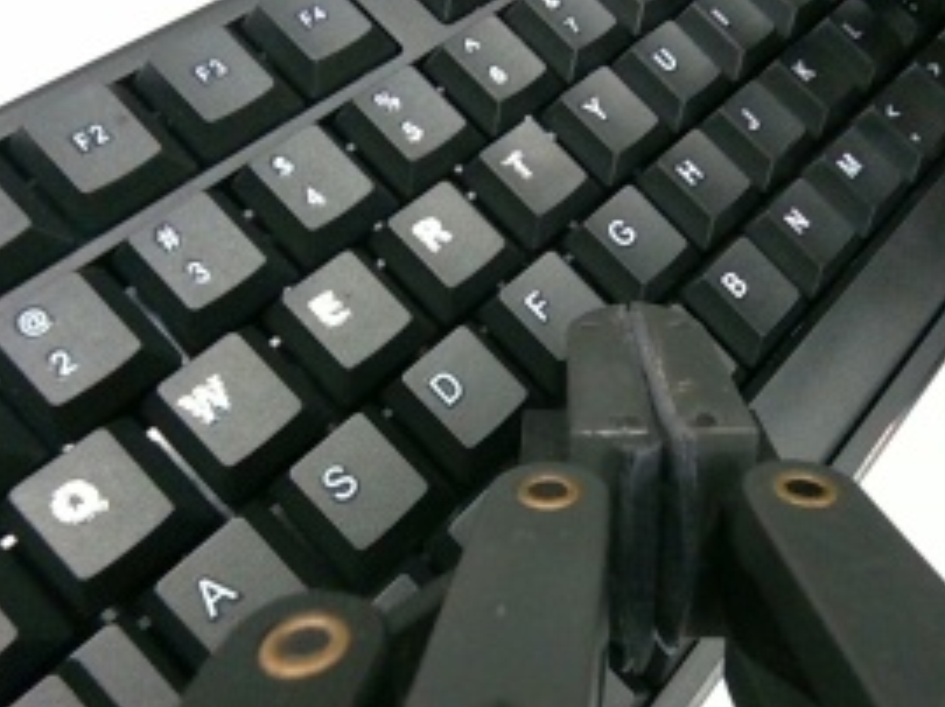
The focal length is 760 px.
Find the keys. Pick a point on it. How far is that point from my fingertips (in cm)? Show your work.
Where the fingertips would meet: at (636, 359), depth ~ 11.2 cm
Keys: at (316, 180), depth ~ 10.8 cm
Ahead = object depth - fingertip depth = 10.8 - 11.2 = -0.4 cm
Right of the fingertips ~ -4.6 cm
Down from the fingertips ~ -2.6 cm
Distance = sqrt(ahead**2 + right**2 + down**2) = sqrt((-0.4)**2 + (-4.6)**2 + (-2.6)**2) = 5.3 cm
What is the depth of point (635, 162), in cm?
12.8
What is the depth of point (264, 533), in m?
0.09
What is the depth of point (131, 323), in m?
0.10
